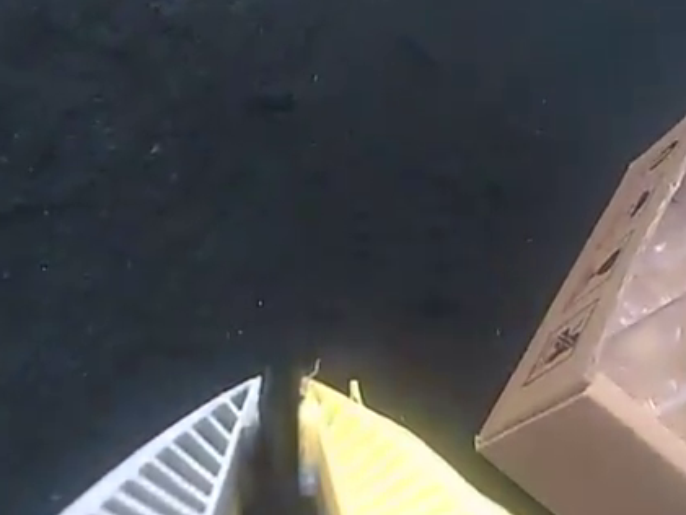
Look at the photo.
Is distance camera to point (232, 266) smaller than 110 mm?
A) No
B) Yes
A
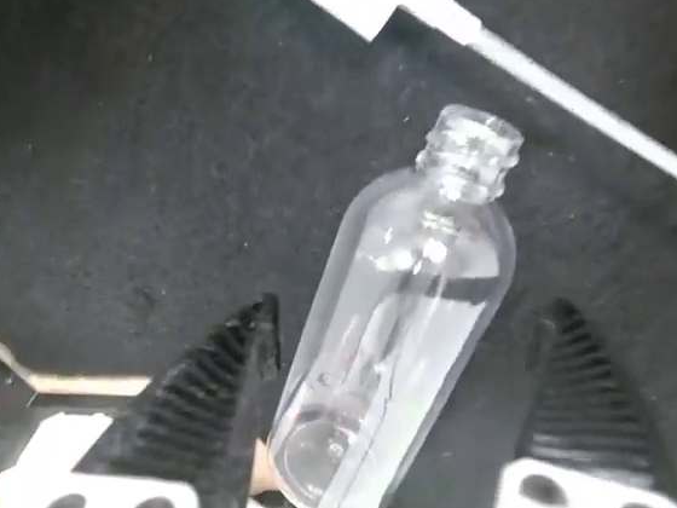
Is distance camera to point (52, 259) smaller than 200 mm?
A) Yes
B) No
A
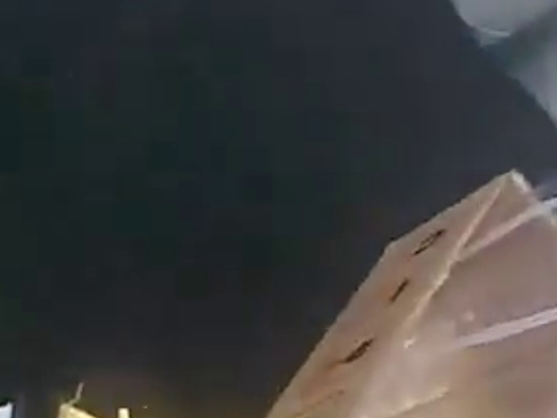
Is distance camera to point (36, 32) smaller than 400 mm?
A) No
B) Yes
B
